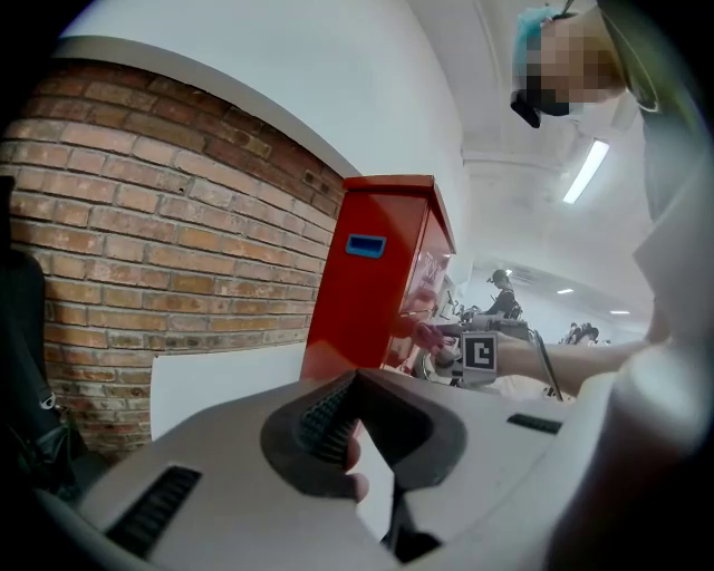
Is the distance from the camera to the spot at pixel (484, 244) smaller than the distance from the camera to the small blue label located at (364, 243)? Write 1 for yes and 0 for no. -> 0
Compute the depth of the red fire extinguisher box located at (373, 278) in camera coordinates. [inches] -> Approximately 10.8 inches.
camera to the spot at pixel (292, 294) distance pls
[inches] -> Maybe 23.5 inches.
